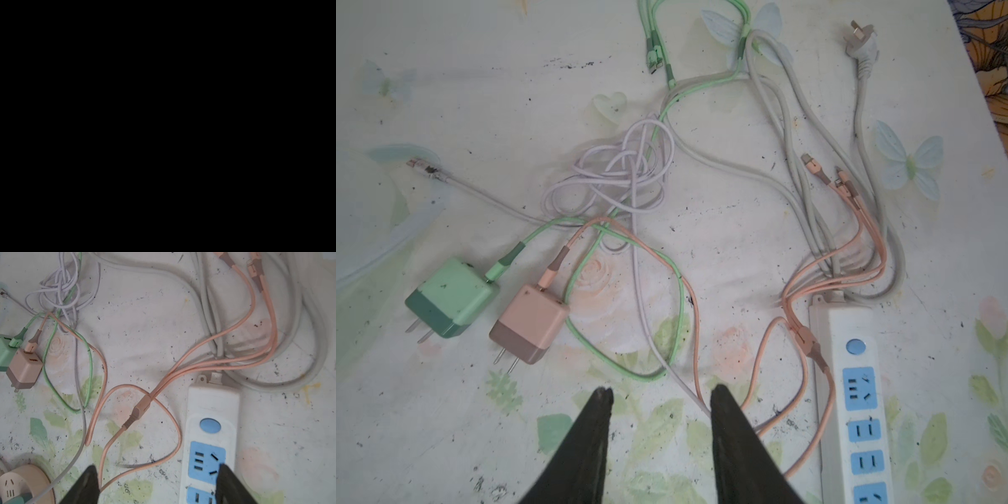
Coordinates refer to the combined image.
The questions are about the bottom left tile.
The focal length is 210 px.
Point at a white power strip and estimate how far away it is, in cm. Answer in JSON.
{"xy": [212, 450], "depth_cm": 20.4}
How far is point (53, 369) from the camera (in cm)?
32.7
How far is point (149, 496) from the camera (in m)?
0.254
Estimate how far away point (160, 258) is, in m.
0.269
